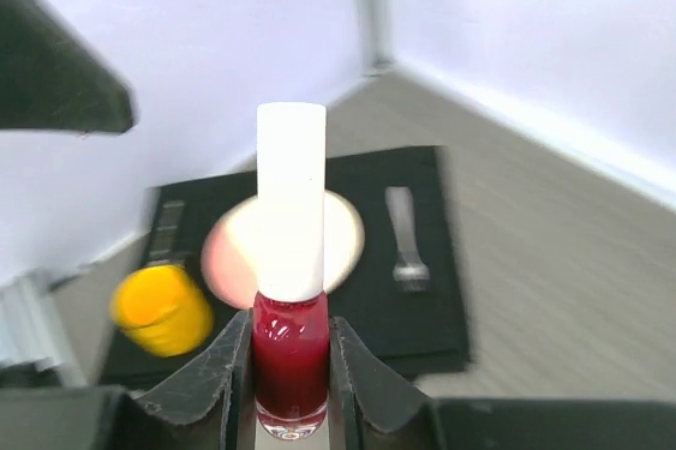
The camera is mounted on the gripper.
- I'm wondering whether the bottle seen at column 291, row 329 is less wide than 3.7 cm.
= Yes
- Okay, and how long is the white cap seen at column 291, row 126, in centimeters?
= 4.4
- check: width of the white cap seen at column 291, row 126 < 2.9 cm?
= Yes
